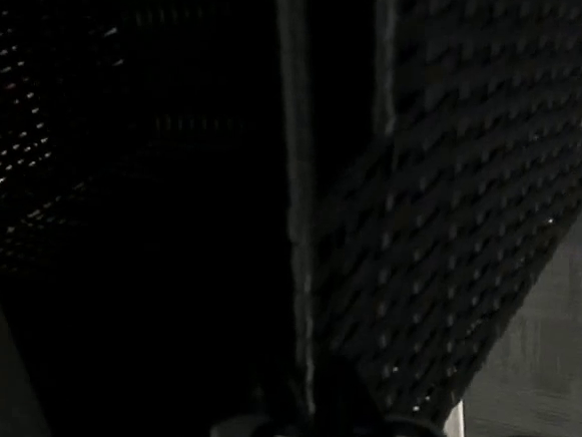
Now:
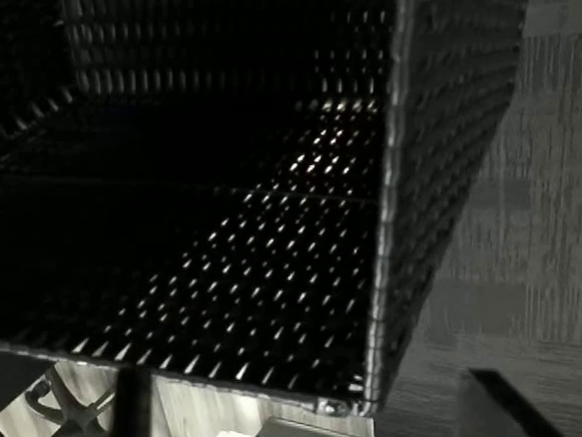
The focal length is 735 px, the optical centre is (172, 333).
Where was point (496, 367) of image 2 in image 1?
out of view
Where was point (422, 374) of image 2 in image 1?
[527, 422]
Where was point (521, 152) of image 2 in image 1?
out of view
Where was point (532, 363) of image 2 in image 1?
out of view
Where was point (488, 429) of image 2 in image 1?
on the gripper
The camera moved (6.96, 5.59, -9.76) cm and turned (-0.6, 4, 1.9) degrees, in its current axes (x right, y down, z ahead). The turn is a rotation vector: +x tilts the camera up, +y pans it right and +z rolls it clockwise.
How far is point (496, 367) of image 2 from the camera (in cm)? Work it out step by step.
Same point in image 1: out of view, so can't triangulate
Depth ≈ 168.9 cm
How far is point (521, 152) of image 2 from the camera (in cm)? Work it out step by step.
Same point in image 1: out of view, so can't triangulate
Depth ≈ 140.1 cm
